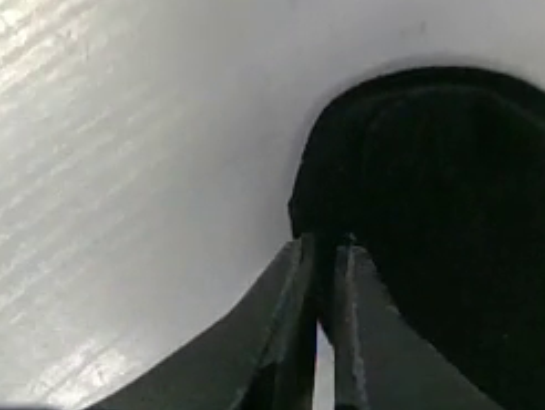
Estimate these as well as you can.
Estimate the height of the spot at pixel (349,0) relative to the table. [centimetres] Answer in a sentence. Its height is 0.0 cm.
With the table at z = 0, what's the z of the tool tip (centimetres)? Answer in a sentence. The tips are 7.0 cm up.
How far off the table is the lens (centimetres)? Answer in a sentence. It's 21.3 cm up.
